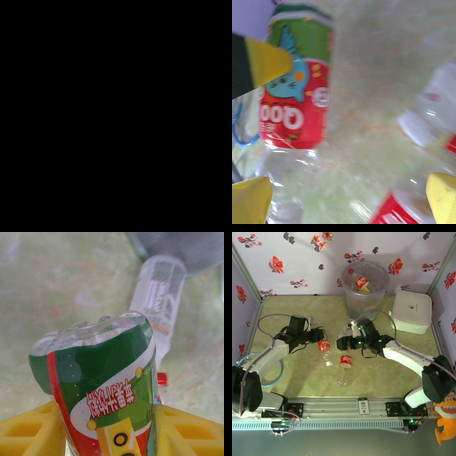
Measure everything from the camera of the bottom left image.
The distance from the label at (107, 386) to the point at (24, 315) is 7.2 inches.
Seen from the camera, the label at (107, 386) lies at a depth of 2.5 inches.
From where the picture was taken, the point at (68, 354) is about 2.5 inches away.
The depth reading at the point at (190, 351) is 14.1 inches.
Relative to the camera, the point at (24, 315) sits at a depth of 8.2 inches.
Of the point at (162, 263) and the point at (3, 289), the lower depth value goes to the point at (3, 289).
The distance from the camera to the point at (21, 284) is 8.4 inches.
